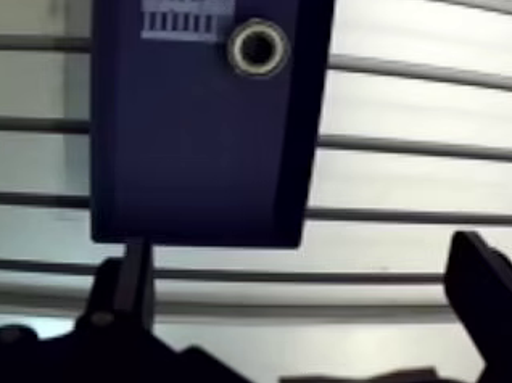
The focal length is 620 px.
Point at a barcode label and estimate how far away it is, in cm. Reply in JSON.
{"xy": [189, 2], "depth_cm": 32.8}
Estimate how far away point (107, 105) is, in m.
0.347
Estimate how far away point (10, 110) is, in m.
0.355
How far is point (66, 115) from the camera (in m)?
0.358
